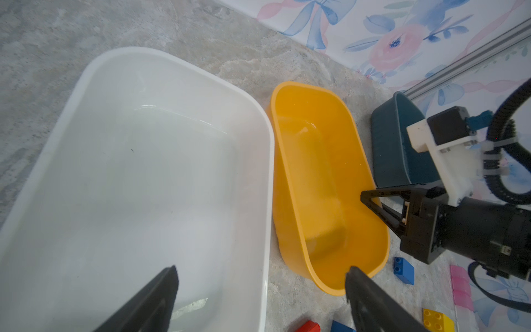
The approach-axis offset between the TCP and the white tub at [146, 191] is 3.8 inches.
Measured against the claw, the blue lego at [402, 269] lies right.
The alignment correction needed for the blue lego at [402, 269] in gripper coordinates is 10.5 inches to the right and 8.7 inches down.
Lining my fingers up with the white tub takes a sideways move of 4.5 inches to the left.
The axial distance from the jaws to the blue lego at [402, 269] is 6.6 inches.
